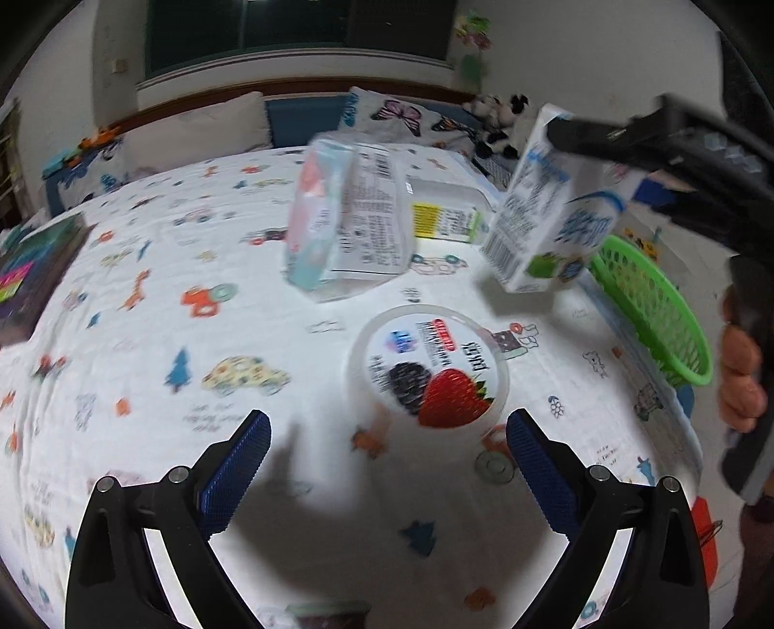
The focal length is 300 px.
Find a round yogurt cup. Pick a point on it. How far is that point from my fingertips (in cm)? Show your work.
Where the fingertips would meet: pixel (385, 406), depth ~ 13.1 cm
Round yogurt cup: pixel (428, 367), depth ~ 15.5 cm
Forward = object depth - fingertip depth = 15.5 - 13.1 = 2.4 cm
Right of the fingertips ~ 2.3 cm
Down from the fingertips ~ -1.4 cm
Straight-line distance = sqrt(forward**2 + right**2 + down**2) = sqrt(2.4**2 + 2.3**2 + (-1.4)**2) = 3.6 cm
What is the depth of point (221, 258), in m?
0.225
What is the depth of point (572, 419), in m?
0.161
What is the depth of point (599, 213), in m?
0.126
